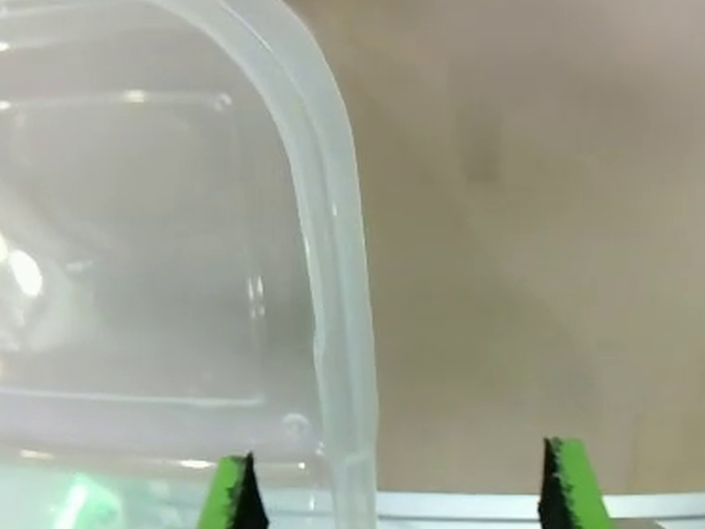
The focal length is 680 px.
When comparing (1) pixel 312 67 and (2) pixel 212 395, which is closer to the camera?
(1) pixel 312 67

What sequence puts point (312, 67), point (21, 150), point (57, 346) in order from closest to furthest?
1. point (312, 67)
2. point (21, 150)
3. point (57, 346)

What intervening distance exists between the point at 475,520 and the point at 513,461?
0.797 ft

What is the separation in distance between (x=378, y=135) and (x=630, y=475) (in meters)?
0.161

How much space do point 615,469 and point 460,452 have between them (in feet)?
0.200

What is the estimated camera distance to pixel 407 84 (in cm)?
18.7

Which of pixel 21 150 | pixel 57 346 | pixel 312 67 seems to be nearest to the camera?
pixel 312 67

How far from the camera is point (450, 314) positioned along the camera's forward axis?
0.219 meters

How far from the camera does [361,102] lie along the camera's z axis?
0.627 feet

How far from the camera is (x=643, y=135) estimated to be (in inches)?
7.22

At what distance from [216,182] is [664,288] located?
144 mm

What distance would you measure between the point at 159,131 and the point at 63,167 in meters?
0.038

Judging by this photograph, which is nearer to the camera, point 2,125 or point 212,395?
point 2,125

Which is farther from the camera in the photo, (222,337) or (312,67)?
(222,337)

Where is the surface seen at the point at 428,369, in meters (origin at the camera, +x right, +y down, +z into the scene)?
(0.025, 0.035, 0.230)

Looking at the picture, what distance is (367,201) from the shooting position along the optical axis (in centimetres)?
20.5

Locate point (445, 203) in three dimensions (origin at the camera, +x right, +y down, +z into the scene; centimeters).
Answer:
(2.7, -1.8, 20.2)

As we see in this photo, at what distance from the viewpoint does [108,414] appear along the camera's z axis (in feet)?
0.855

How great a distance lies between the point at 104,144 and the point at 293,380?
10.3 centimetres

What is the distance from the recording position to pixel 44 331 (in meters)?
0.245

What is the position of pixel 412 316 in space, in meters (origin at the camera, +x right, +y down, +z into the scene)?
(0.019, 0.017, 0.221)

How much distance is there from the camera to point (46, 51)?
0.639 ft

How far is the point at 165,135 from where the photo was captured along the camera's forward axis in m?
0.203
